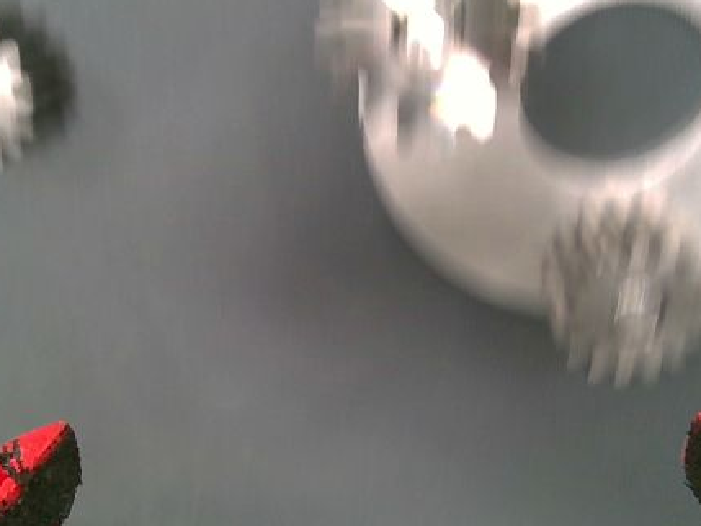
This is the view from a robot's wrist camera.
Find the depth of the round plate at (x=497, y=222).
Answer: about 7.3 in
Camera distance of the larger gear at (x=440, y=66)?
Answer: about 6.3 in
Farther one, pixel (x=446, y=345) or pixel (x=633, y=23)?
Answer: pixel (x=446, y=345)
